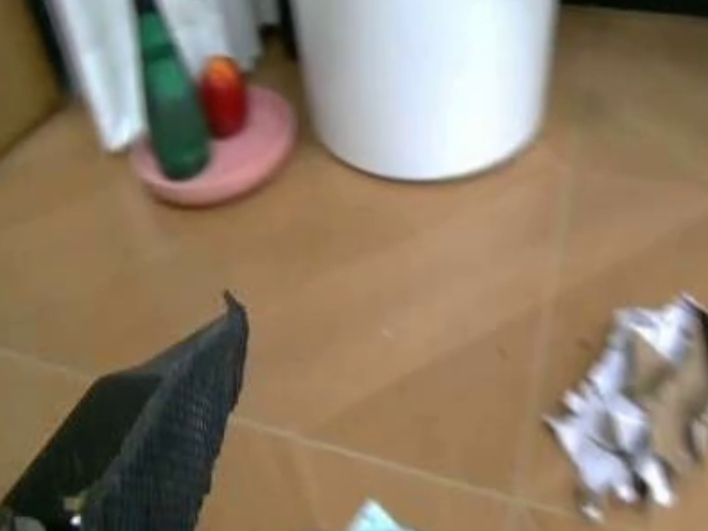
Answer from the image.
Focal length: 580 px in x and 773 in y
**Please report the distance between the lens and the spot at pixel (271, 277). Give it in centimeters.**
approximately 67.9 cm

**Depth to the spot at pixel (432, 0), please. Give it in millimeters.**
approximately 637 mm

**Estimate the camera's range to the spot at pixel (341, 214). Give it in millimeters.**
approximately 735 mm

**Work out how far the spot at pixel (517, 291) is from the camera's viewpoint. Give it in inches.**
approximately 24.1 in

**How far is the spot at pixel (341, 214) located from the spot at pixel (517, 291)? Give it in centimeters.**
approximately 23.7 cm

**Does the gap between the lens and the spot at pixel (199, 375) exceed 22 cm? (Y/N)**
N

